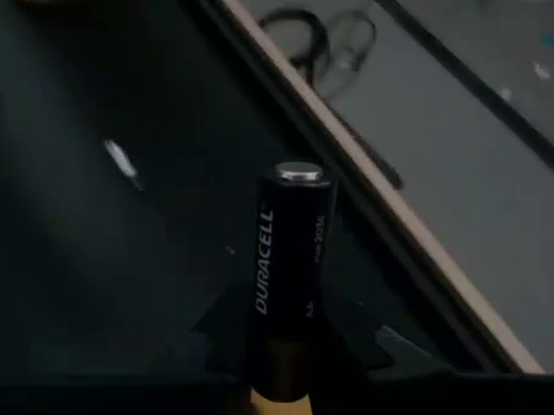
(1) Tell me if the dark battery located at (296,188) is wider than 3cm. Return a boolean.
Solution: false
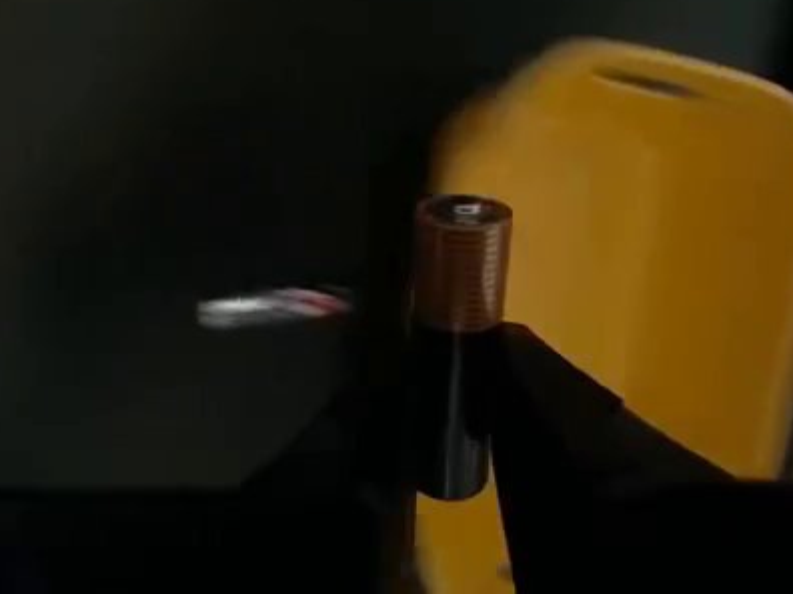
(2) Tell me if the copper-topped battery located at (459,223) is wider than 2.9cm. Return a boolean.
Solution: false
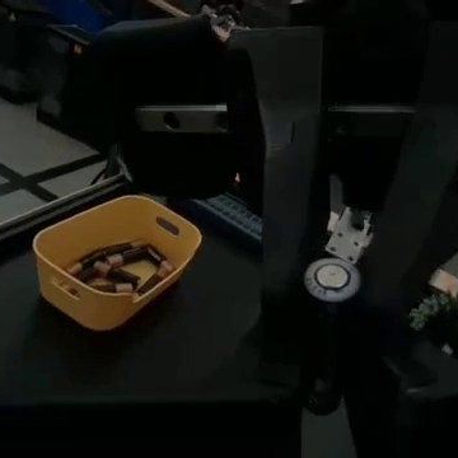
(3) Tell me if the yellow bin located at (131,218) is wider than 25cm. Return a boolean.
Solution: false
